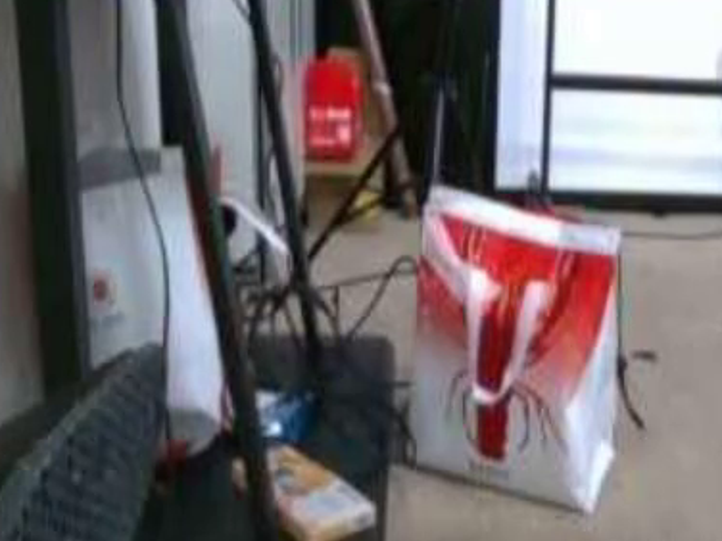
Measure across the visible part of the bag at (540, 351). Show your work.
True size ≈ 29.5 cm
Endpoints: (416, 343), (615, 356)
Size in pixels = √((615 - 416)² + (356 - 343)²) = 199 px
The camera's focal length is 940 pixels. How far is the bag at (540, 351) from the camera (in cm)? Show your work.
Depth = focal length · true size / size in pixels = 940 · 29.5 / 199 = 139.3 cm
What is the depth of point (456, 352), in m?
1.373
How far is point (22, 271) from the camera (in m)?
1.087
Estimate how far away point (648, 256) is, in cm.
260.5
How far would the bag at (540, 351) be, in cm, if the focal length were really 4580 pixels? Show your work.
Depth = focal length · true size / size in pixels = 4580 · 29.5 / 199 = 678.9 cm
